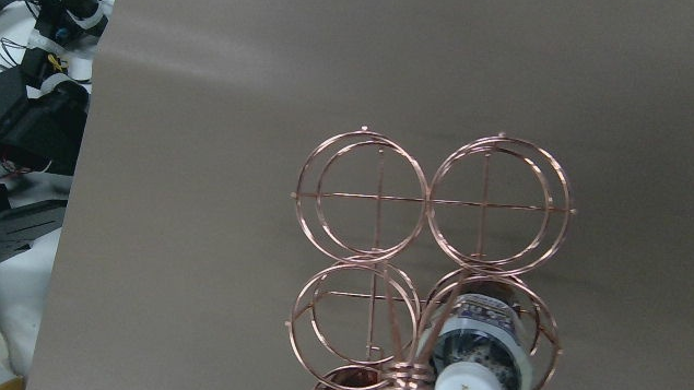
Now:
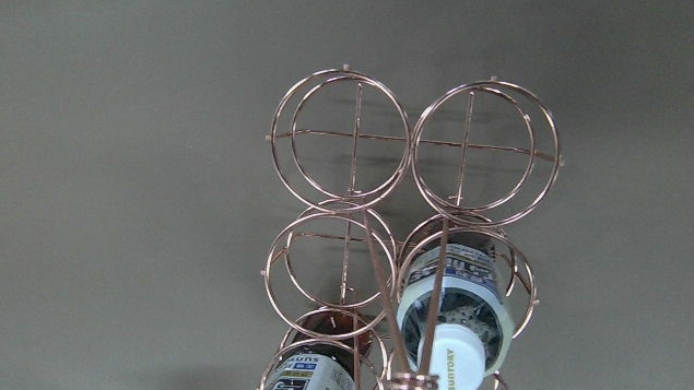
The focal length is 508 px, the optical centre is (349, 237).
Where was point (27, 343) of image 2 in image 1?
out of view
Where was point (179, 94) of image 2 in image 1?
[282, 272]
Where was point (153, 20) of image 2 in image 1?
[283, 210]
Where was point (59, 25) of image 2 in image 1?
[209, 185]
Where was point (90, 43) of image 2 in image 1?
[227, 207]
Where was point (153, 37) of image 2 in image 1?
[278, 223]
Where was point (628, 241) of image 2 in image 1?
out of view
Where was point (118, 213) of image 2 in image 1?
[197, 342]
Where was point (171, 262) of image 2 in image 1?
out of view
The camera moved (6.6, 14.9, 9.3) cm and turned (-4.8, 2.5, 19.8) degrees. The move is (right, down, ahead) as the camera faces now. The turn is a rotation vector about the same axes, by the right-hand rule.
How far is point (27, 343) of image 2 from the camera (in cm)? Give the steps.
Same point in image 1: out of view, so can't triangulate
Depth by eye ≈ 51.5 cm
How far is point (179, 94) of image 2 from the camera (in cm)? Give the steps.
Same point in image 1: (282, 272)
Lens distortion: small
With the camera's turn undone = (282, 272) rotated by (4.8, -2.5, -19.8) degrees = (269, 255)
Shift in y = 255 - 94 = 161 px
Pixels from centre = 255 - 237 = 18 px
Depth = (focal length × move down - pixels from centre × move ahead) / shift = (508 × 14.9 - 18 × 9.3) / 161 = (7569.2 - 167.4) / 161 = 7401.8 / 161 = 46.0 cm
